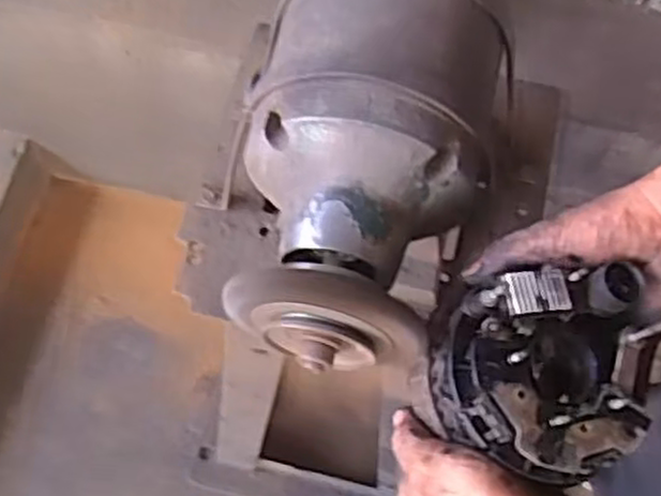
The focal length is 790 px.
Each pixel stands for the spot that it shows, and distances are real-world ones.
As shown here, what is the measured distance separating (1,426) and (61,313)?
0.725 feet

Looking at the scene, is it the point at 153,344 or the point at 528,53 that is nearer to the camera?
the point at 528,53

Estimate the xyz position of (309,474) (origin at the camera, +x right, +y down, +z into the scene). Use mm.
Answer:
(-35, 374, 1314)

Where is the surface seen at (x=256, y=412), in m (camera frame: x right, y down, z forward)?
(-0.096, 0.215, 1.034)

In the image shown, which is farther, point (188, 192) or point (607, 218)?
point (188, 192)

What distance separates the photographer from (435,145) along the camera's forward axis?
48.5 centimetres

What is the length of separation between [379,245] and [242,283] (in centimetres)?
8.7

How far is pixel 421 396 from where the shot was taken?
1.612 ft

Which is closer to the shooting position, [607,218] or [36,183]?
[607,218]

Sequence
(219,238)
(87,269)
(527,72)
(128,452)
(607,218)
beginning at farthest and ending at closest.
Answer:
(87,269) → (128,452) → (527,72) → (219,238) → (607,218)

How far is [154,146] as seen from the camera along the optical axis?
132.4cm

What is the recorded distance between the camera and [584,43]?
1.058 m

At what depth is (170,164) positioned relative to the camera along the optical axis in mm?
1361

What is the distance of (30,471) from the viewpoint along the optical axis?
4.308 feet

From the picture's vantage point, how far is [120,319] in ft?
4.754

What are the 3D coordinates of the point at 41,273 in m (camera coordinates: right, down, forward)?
(-0.534, 0.047, 1.461)

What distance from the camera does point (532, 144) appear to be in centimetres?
72.4

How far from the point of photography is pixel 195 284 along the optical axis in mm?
665

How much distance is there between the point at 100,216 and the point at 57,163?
128mm

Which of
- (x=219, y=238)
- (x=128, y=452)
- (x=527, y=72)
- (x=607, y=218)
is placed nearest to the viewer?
(x=607, y=218)

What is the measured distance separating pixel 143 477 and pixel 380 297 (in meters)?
0.993

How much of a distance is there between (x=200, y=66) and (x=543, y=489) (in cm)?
82.3

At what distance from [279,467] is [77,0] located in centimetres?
78.6
